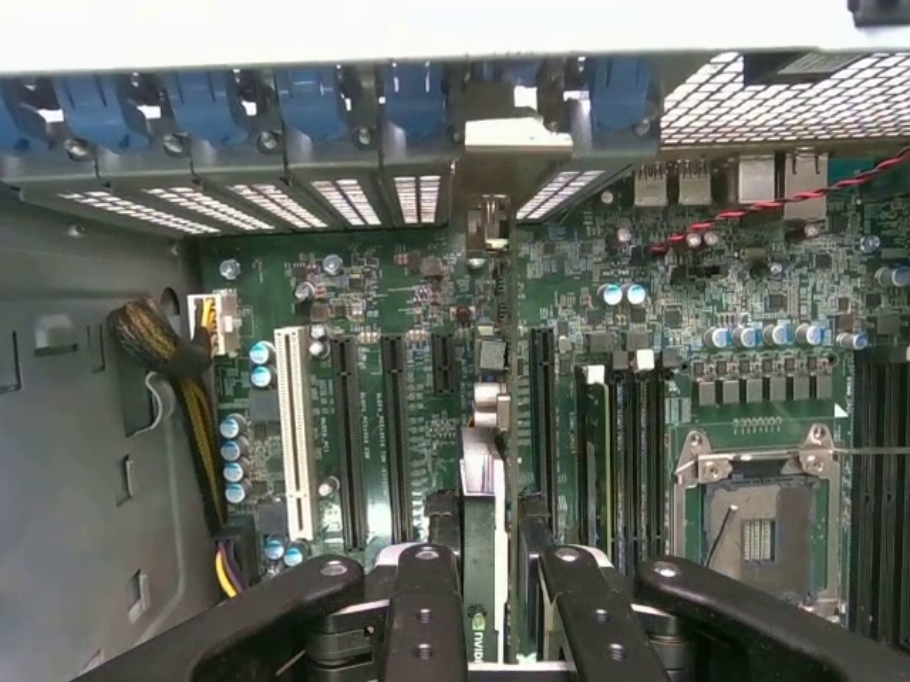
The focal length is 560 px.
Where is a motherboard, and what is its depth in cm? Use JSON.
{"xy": [693, 377], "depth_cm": 24.0}
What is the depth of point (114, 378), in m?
0.173
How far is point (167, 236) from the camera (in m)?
0.206
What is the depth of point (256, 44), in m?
0.079
